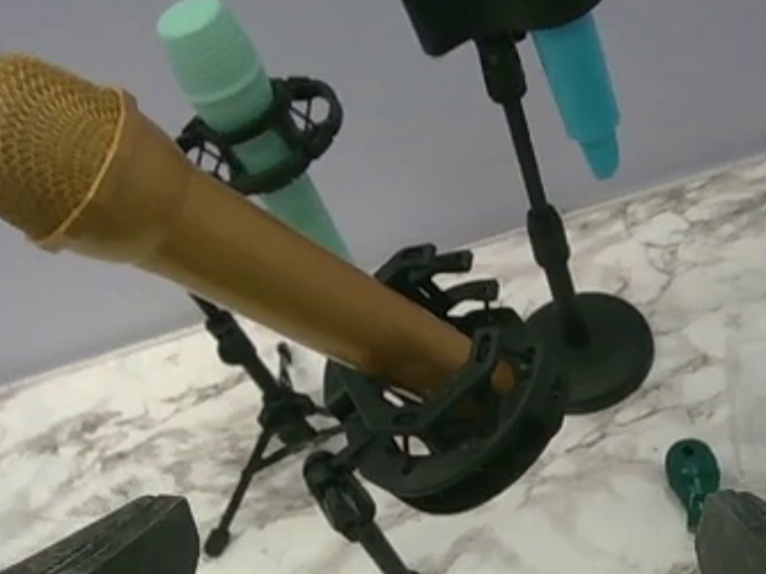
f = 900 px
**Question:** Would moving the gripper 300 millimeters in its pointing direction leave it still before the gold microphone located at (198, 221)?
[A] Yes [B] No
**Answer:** [B]

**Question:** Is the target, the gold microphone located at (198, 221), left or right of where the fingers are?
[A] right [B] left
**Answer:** [B]

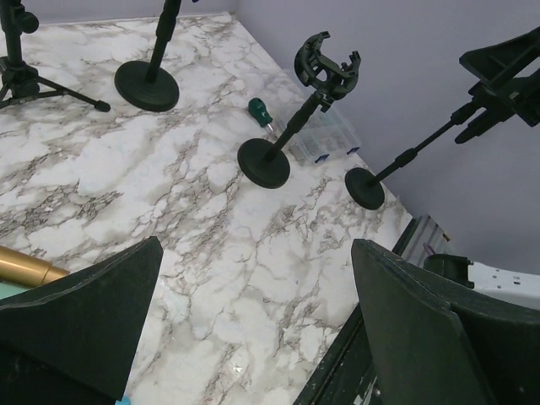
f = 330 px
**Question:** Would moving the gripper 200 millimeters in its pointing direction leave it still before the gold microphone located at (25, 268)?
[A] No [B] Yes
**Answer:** [A]

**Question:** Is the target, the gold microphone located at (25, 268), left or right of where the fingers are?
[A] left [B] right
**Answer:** [A]

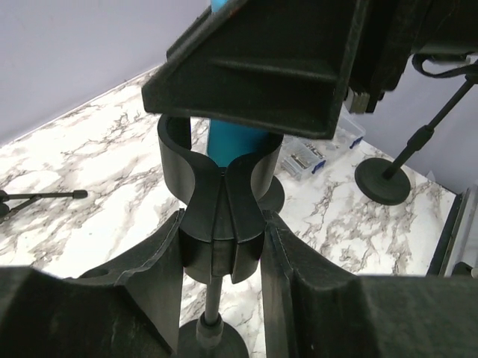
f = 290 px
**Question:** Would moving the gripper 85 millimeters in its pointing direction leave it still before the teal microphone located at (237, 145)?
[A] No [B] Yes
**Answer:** [A]

